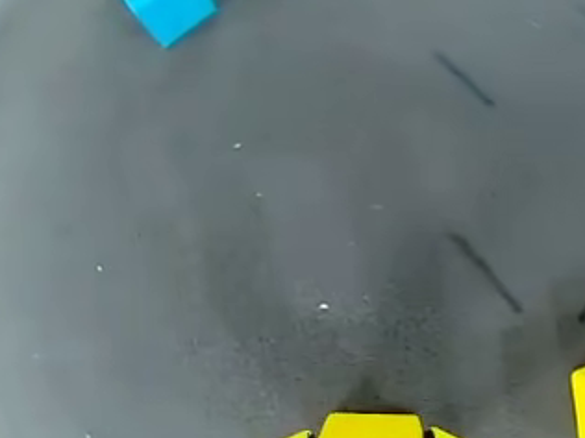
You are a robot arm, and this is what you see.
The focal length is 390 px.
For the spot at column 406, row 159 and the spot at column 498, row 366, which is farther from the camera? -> The spot at column 406, row 159
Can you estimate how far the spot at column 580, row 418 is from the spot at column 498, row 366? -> 0.036 m
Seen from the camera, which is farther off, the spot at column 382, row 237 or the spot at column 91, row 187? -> The spot at column 91, row 187
